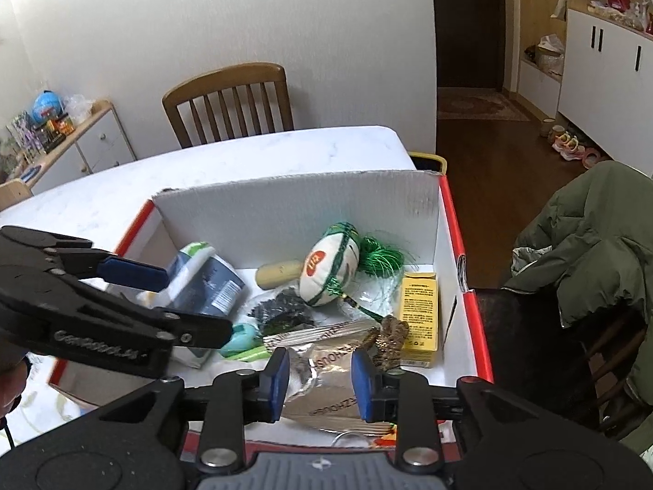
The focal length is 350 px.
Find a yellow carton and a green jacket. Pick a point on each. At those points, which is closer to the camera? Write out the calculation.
Yellow carton: pixel (419, 289), depth ≈ 27.8 cm
Green jacket: pixel (611, 235), depth ≈ 40.5 cm
Depths: 27.8 < 40.5
Answer: yellow carton
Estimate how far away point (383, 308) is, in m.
0.297
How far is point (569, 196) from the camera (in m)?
0.494
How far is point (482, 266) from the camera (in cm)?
125.5
